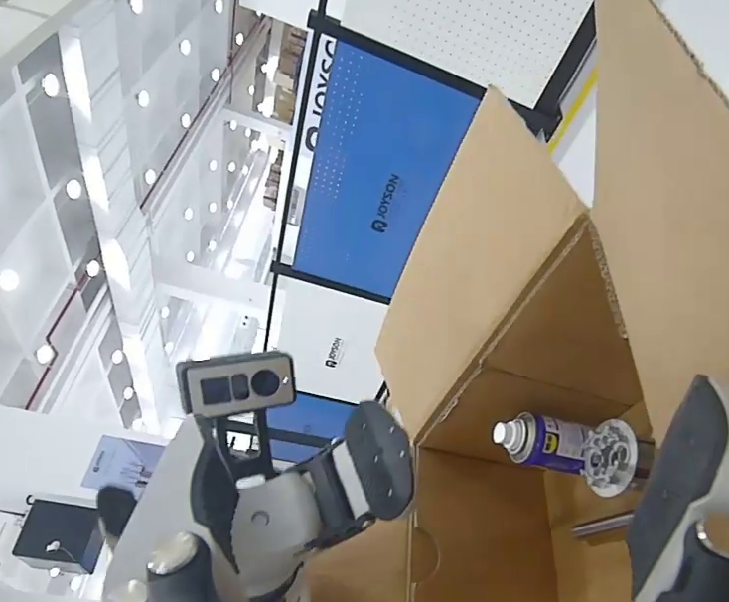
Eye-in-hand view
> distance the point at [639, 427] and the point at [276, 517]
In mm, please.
approximately 309 mm
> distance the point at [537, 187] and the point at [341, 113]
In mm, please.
approximately 2052 mm
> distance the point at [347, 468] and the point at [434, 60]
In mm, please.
approximately 1973 mm
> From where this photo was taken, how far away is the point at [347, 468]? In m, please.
approximately 0.243 m
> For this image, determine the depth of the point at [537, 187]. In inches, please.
approximately 11.3 in
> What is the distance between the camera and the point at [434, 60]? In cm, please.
approximately 191.8 cm
